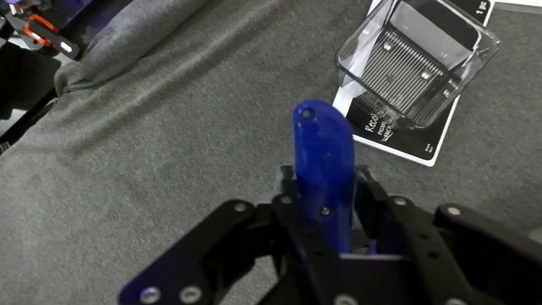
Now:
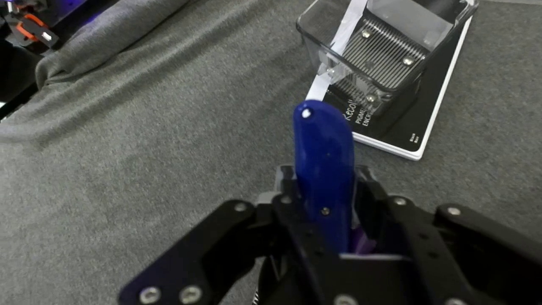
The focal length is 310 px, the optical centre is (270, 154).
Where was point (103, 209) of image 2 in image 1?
[148, 214]
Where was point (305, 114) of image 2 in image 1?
moved
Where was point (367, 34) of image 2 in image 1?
[388, 47]
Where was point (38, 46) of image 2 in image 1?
[49, 50]
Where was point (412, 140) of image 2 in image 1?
[427, 150]
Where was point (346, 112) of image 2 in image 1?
[369, 123]
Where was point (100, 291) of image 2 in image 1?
hidden
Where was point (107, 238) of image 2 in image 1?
[157, 240]
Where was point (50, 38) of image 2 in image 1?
[70, 49]
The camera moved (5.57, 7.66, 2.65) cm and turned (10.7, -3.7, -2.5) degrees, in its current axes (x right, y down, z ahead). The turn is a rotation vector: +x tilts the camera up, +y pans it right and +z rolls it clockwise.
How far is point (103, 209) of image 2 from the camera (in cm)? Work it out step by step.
In image 1: (148, 214)
Lens distortion: small
Corrected for the turn = (148, 214) rotated by (-10.7, 3.7, 2.5) degrees = (161, 270)
Parallax in y = 270 - 209 = 61 px
Pixels from centre = 270 - 154 = 116 px
Depth = (focal length * move down - pixels from centre * move ahead) / parallax = (310 * 7.66 - 116 * 2.65) / 61 = (2374.6 - 307.4) / 61 = 2067.2 / 61 = 33.9 cm
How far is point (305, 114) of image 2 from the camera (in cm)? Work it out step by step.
In image 1: it moved, so can't triangulate
Estimated depth: about 14.4 cm
